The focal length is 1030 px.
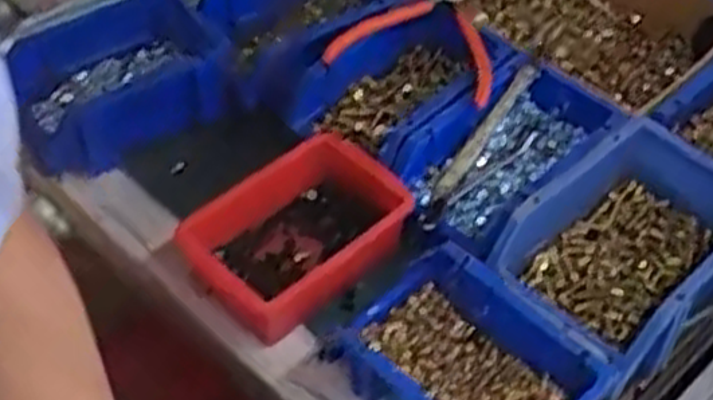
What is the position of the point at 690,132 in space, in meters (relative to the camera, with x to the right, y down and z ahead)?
(0.251, -0.051, 0.774)

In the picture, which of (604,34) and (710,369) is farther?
(604,34)

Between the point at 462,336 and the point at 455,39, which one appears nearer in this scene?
the point at 462,336

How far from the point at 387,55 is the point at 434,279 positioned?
0.24 meters

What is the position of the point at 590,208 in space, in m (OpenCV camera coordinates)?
(0.165, 0.006, 0.729)

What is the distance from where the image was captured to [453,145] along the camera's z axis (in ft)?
2.49

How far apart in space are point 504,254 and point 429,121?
0.444 ft

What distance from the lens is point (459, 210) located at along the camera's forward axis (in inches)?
29.47

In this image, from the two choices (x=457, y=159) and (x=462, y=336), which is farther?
(x=457, y=159)

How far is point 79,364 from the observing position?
1.368 feet

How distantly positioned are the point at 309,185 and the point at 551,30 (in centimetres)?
24.4

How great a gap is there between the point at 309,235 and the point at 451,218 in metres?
0.10

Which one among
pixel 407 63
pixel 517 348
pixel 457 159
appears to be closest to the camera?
pixel 517 348

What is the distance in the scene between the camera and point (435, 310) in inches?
26.74

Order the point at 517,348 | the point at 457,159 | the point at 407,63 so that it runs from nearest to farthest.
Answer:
the point at 517,348 → the point at 457,159 → the point at 407,63

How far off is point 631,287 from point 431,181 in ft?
0.53

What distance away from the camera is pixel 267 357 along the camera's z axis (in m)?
0.69

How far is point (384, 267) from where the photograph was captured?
0.72 meters

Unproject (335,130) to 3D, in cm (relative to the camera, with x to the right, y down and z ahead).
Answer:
(-1.6, -5.2, 77.9)

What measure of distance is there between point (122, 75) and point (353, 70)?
18.5 cm

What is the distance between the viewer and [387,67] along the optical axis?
842 mm

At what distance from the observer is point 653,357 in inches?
25.47

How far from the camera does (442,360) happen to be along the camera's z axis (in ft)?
2.17
